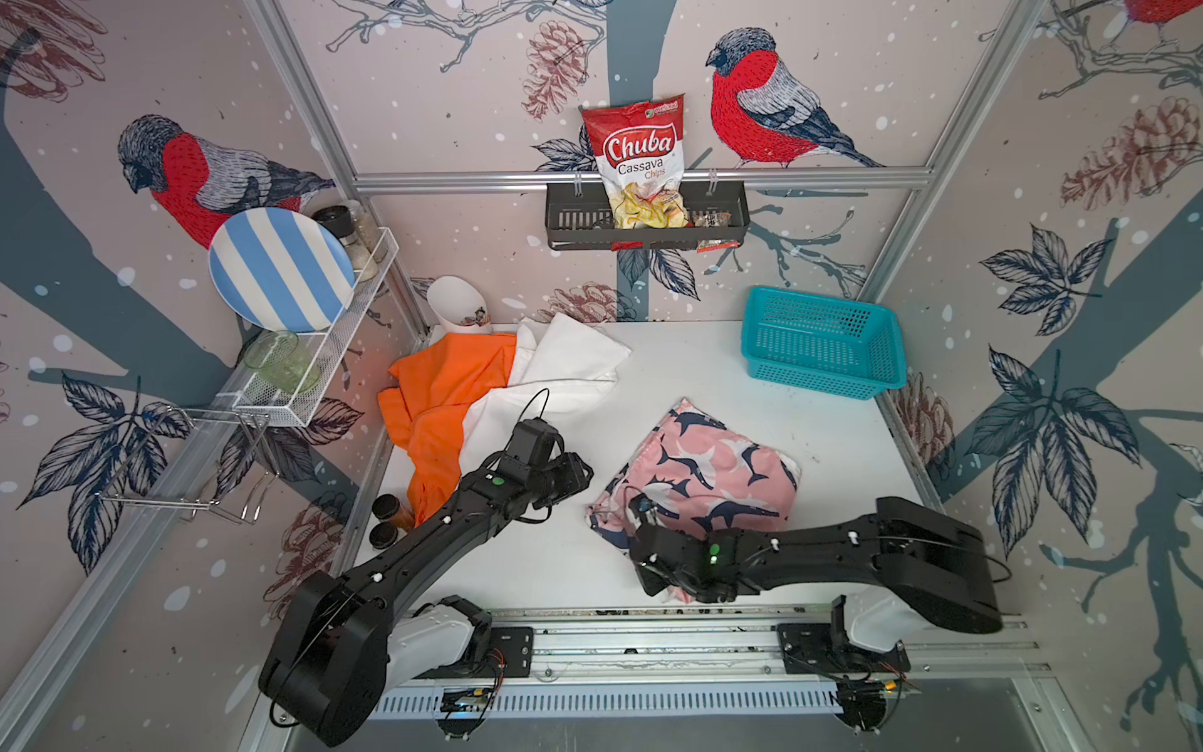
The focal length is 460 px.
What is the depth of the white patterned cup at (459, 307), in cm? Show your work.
Real size ≈ 12.1 cm
Edge pixels: (442, 324), (476, 290)
Size in pixels = √((476 - 442)² + (324 - 290)²) = 48 px
Depth = focal length × real size / size in pixels = 460 × 12.1 / 48 = 116.0 cm
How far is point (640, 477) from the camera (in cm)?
92.7
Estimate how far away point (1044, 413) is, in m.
0.732
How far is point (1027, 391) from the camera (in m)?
0.761
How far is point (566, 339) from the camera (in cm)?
114.8
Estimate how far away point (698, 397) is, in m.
1.077
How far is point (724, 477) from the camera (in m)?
0.933
